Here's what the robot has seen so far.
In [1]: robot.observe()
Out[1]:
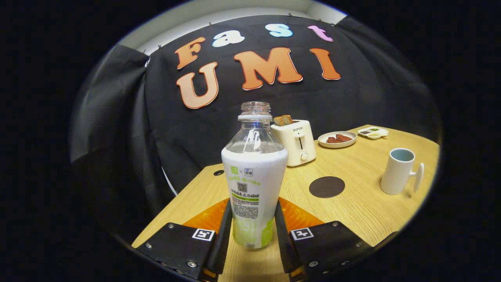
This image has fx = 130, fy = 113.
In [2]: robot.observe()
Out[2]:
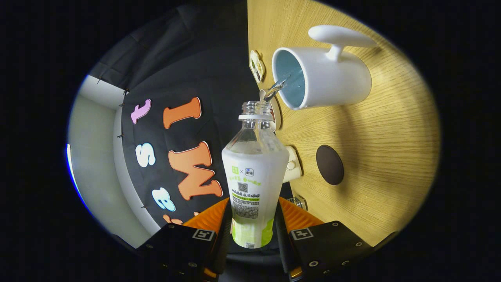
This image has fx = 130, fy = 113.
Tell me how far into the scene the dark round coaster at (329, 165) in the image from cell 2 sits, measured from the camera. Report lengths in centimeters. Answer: ~24.4 centimeters
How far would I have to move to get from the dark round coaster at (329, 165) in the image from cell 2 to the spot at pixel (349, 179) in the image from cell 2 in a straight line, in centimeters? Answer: ~6.7 centimeters
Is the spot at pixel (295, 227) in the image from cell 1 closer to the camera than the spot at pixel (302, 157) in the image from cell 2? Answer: yes
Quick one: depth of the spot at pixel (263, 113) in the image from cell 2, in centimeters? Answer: ~10.5 centimeters
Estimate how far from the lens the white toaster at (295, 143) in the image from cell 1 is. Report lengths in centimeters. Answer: ~40.3 centimeters
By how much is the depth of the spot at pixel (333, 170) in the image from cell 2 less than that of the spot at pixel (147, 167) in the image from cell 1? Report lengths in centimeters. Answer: 34.7 centimeters
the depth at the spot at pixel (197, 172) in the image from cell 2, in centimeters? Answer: ~67.4 centimeters
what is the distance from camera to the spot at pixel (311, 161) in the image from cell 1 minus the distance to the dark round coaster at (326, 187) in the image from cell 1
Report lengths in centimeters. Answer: ~15.8 centimeters
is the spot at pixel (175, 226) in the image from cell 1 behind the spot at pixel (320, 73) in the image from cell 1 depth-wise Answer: no
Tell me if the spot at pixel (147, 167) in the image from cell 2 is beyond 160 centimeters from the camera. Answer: no
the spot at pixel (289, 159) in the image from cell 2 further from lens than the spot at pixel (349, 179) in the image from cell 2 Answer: yes
